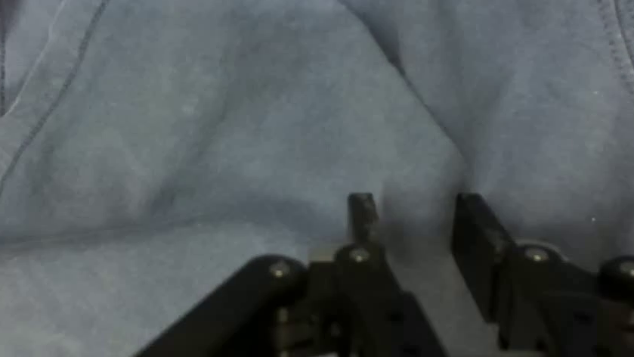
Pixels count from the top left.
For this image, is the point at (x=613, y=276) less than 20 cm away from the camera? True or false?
True.

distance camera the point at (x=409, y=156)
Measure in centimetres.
17.7 cm.

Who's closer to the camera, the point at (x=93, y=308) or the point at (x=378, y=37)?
The point at (x=378, y=37).

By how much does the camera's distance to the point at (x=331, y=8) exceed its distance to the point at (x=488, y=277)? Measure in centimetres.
4.0 cm.

